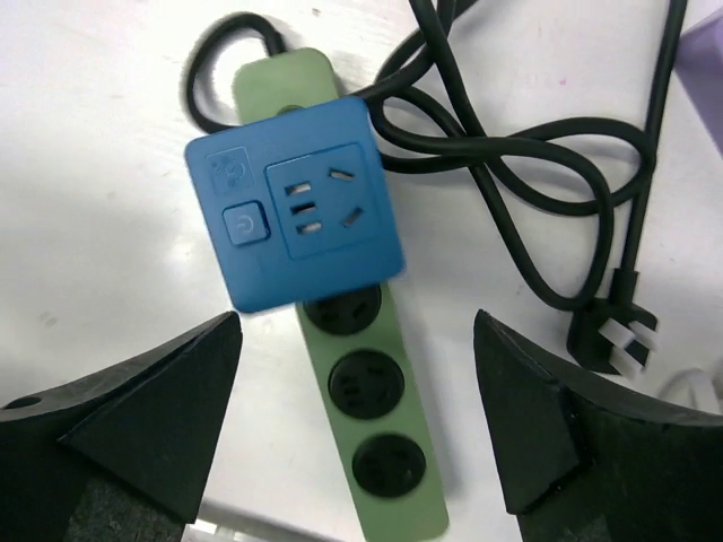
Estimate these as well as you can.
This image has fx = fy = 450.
If the goal is to move the gripper away from the green power strip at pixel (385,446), is the correct sideways direction left or right? -> Left.
which direction in depth does the small bright blue boxy plug travel to get to the green power strip: farther from the camera or closer to it? -> Farther.
On the screen, to get to the green power strip, which vertical direction does the small bright blue boxy plug need to take? -> Down.
